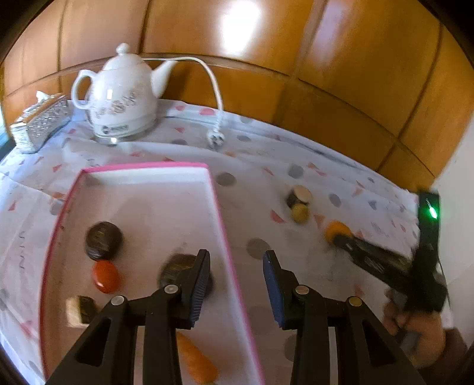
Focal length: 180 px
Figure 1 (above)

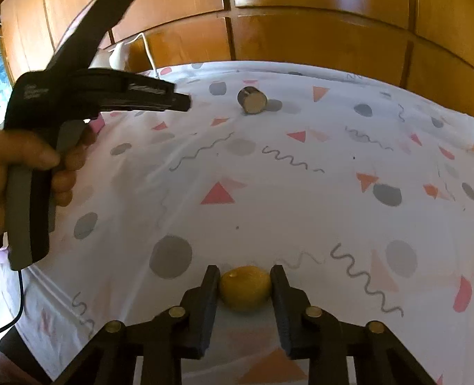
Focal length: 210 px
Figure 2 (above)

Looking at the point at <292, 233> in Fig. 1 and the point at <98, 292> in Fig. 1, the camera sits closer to the point at <98, 292> in Fig. 1.
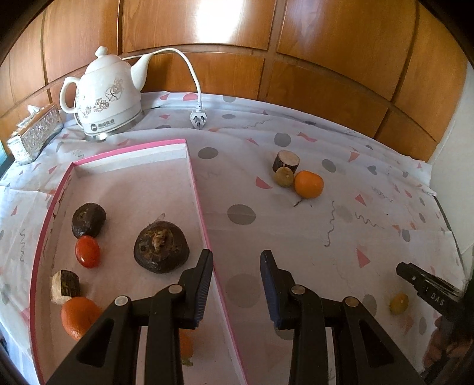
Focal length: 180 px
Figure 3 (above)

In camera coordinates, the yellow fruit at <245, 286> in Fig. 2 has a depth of 9.8cm.
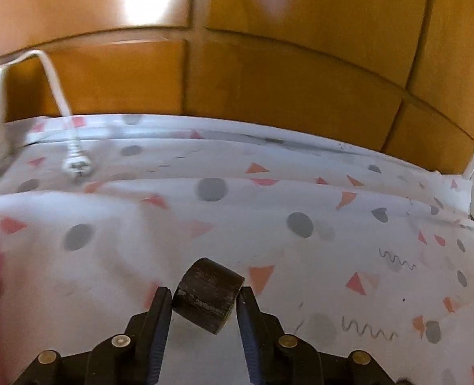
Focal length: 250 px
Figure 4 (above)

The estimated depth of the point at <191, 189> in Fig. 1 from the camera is 23.7cm.
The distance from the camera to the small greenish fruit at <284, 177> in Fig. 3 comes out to 22.9cm.
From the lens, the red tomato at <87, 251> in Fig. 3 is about 11.8cm away.
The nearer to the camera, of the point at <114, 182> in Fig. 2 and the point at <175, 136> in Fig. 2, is the point at <114, 182> in Fig. 2.
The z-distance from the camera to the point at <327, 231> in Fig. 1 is 23.8cm.
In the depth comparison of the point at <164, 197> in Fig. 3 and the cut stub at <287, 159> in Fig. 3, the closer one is the point at <164, 197> in Fig. 3.
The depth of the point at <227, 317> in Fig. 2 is 10.6cm.
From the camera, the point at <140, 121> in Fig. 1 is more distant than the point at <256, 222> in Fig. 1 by 5.6cm.
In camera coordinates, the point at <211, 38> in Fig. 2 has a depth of 40.5cm.
